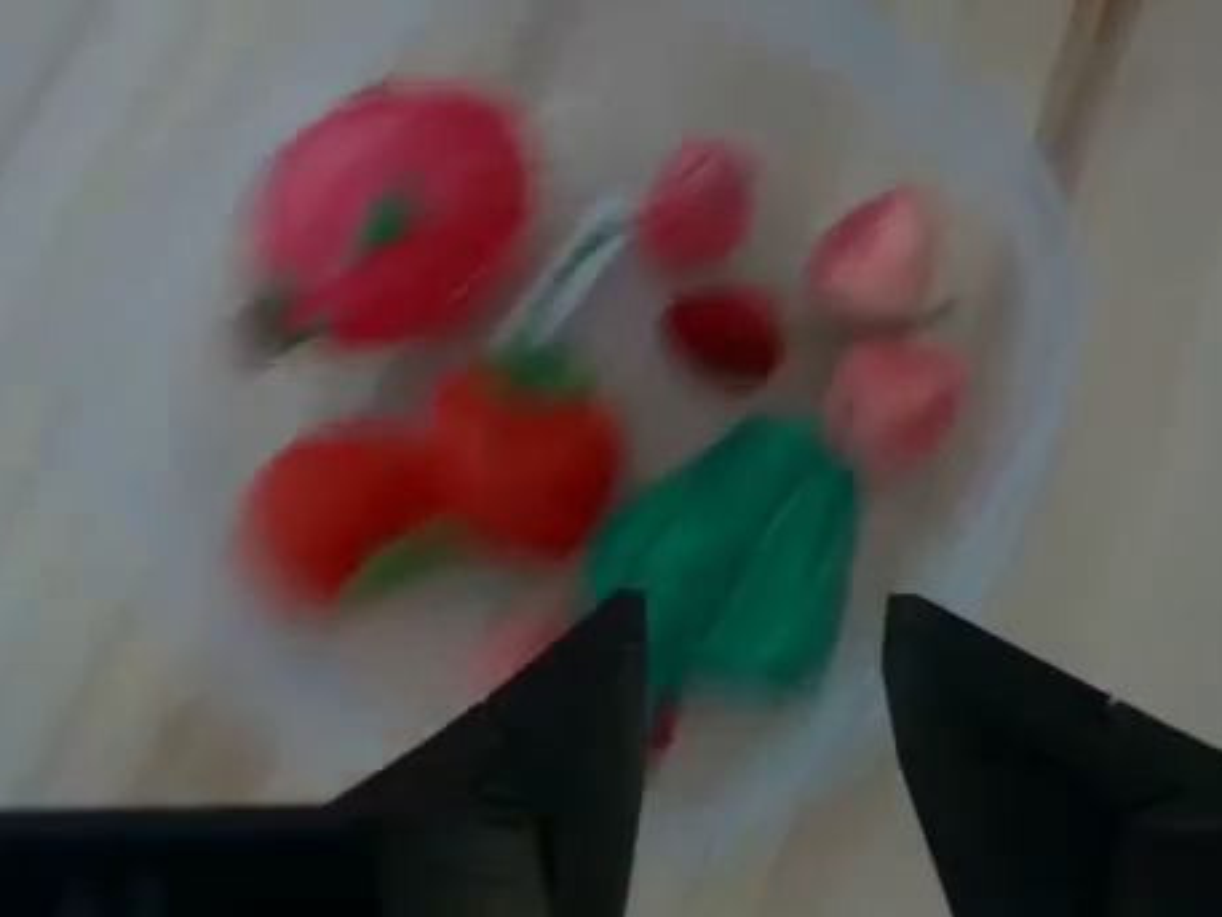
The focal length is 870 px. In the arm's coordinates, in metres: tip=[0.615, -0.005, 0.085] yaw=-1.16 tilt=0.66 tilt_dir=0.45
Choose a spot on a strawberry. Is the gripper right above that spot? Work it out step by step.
Strawberry: at (720, 319)
Spot straight below the gripper: (755, 675)
Offset right in the picture ≈ -0.005 m
Offset up in the picture ≈ 0.078 m
Picture right, in the arm's axes = (cos(yaw), sin(yaw)) = (cos(-1.16), sin(-1.16)) = (0.399, -0.917)
Picture up, in the arm's axes = (-sin(yaw), cos(yaw)) = (0.917, 0.399)
Move = offset right · picture right + offset up · picture up = -0.005 · (0.399, -0.917) + 0.078 · (0.917, 0.399) = (0.070, 0.036) m
Goal = tip + move = (0.615, -0.005) + (0.070, 0.036) = (0.685, 0.031) m
Distance to move = √(0.070² + 0.036²) = 0.079 m
Lined up (within 0.02 m)? 0.079 ≥ 0.02, so no
